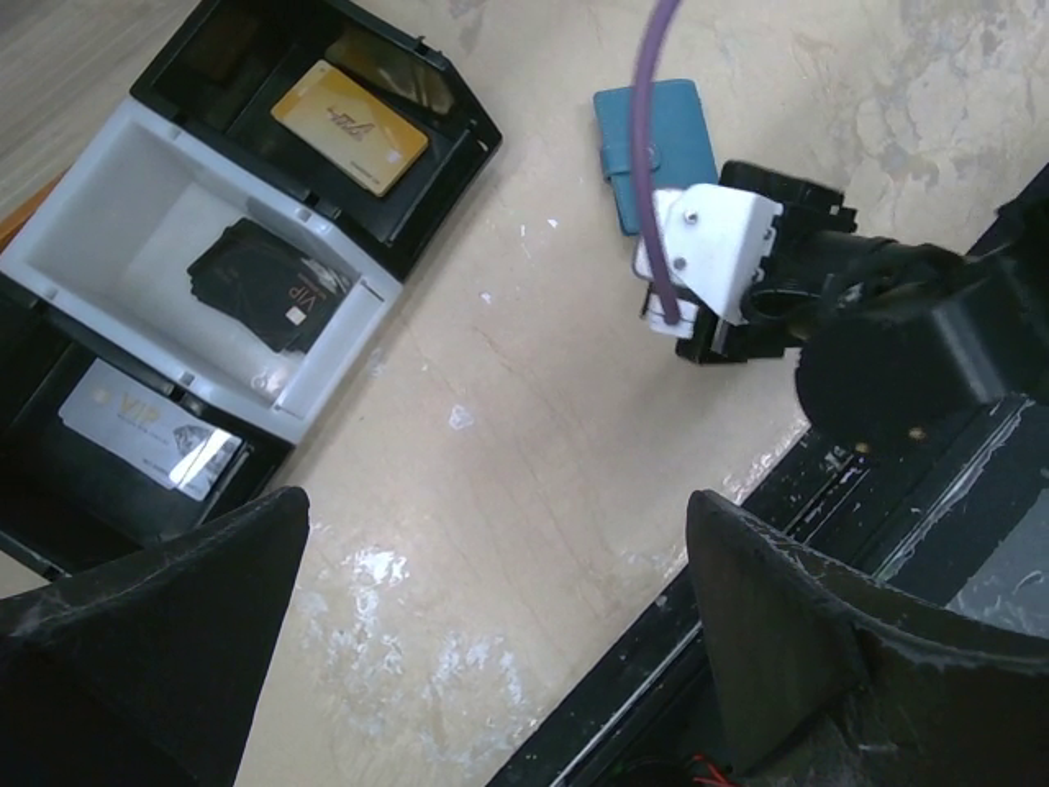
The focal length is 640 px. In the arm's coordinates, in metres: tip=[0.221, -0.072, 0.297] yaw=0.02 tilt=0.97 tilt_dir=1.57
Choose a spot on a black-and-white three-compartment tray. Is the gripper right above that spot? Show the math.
Black-and-white three-compartment tray: pixel (99, 182)
Going straight down, the gripper lands at: (505, 494)
Error right in the picture: about -0.234 m
Error up in the picture: about 0.180 m
Picture right, in the arm's axes = (cos(yaw), sin(yaw)) = (cos(0.02), sin(0.02)) = (1.000, 0.020)
Picture up, in the arm's axes = (-sin(yaw), cos(yaw)) = (-0.020, 1.000)
Move = error right * picture right + error up * picture up = -0.234 * (1.000, 0.020) + 0.180 * (-0.020, 1.000) = (-0.238, 0.175) m
Goal = tip + move = (0.221, -0.072) + (-0.238, 0.175) = (-0.017, 0.103) m
Length of the move = sqrt((-0.238)^2 + 0.175^2) = 0.295 m
Lined up (within 0.02 m)? 0.295 >= 0.02, so no
